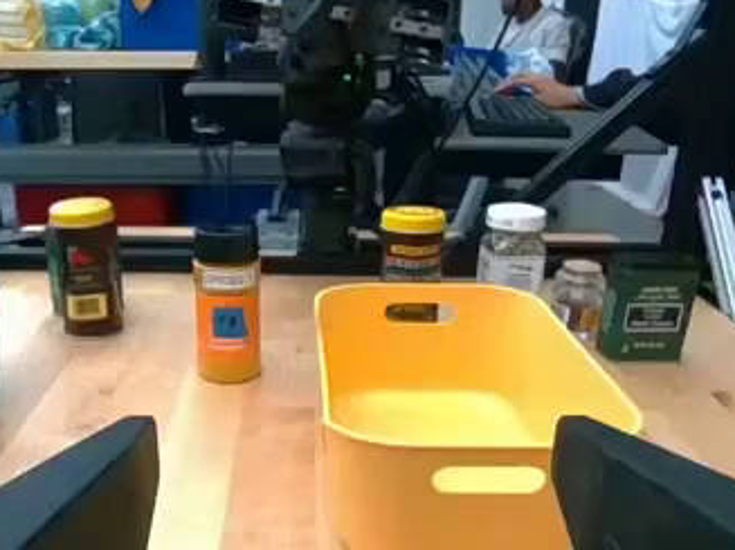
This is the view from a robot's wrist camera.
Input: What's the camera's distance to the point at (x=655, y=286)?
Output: About 57.5 centimeters
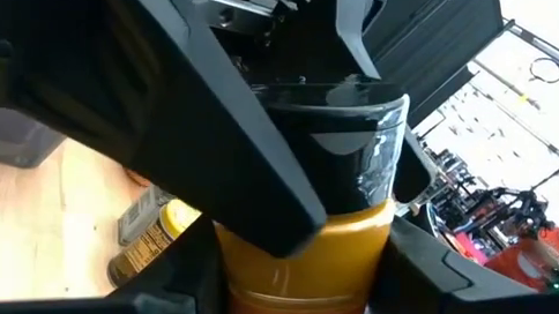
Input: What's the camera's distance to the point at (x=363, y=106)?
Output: About 6.9 centimeters
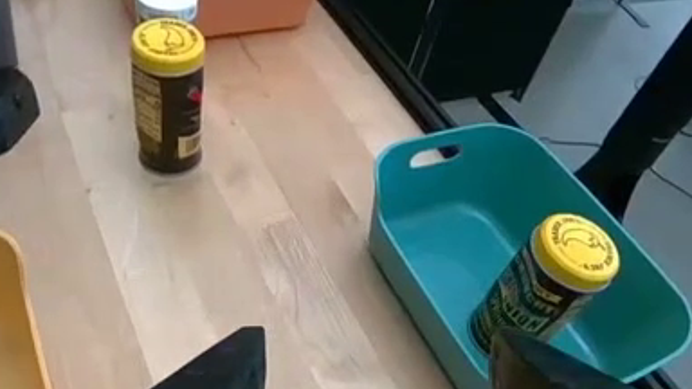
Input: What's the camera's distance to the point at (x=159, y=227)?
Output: About 41.7 centimeters
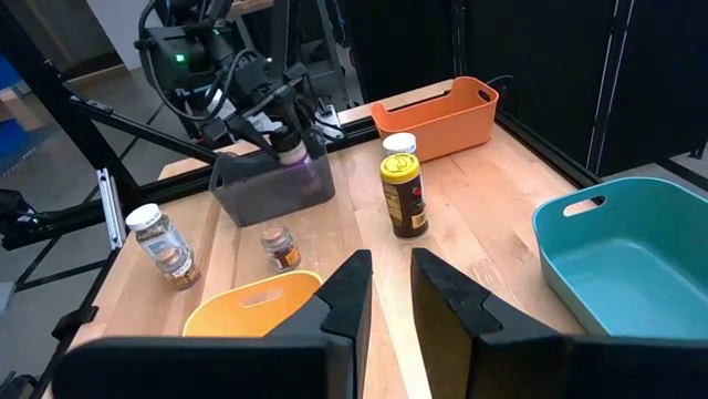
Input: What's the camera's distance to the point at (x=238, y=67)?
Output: About 48.4 centimeters
